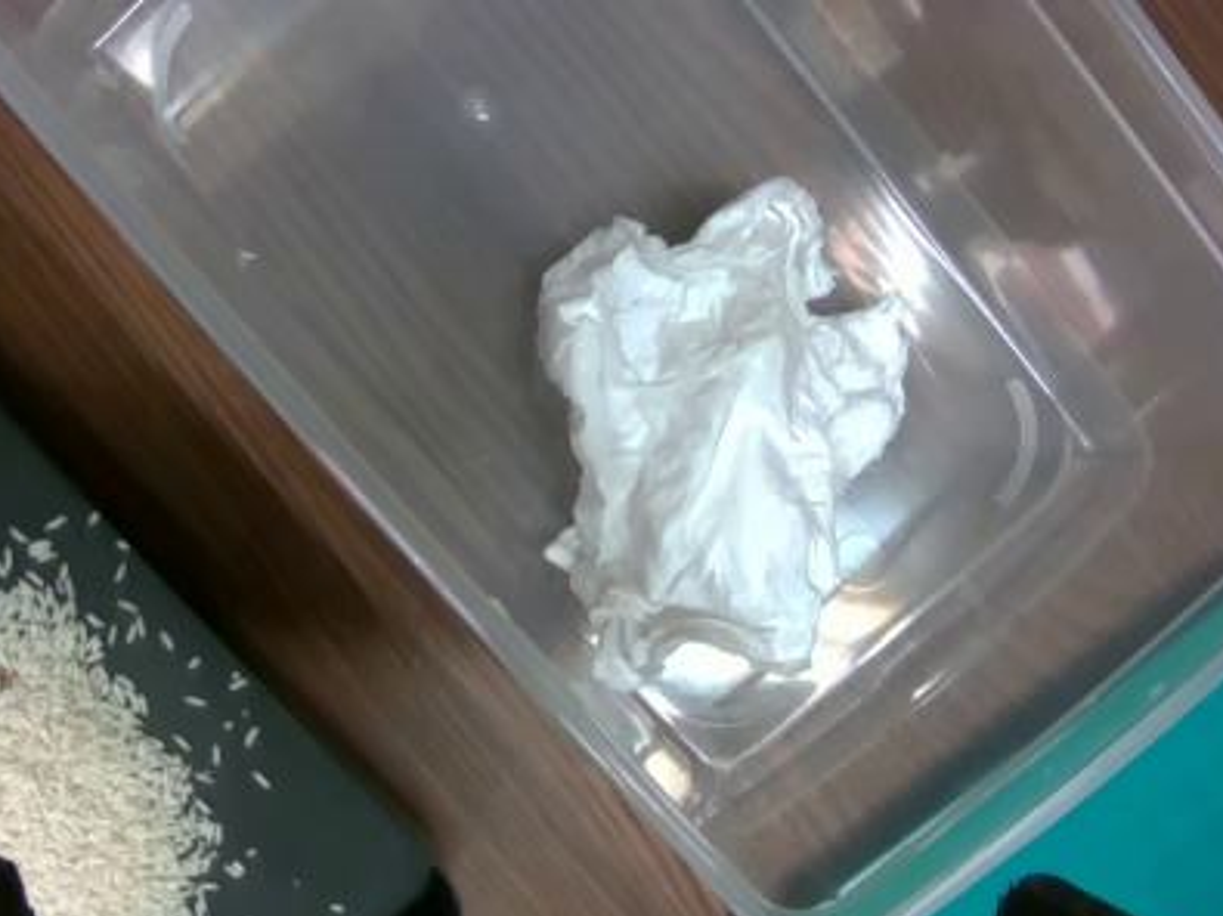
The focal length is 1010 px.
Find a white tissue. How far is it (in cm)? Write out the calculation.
Location: (738, 391)
Opposite edges: (718, 211), (738, 653)
Apparent size = √((738 − 718)² + (653 − 211)²) = 442 px
Actual size ≈ 11.5 cm
Distance = focal length × actual size ÷ apparent size = 1010 × 11.5 ÷ 442 = 26.3 cm
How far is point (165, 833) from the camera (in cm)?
31.4
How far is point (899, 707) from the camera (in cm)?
32.4
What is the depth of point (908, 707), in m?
0.324
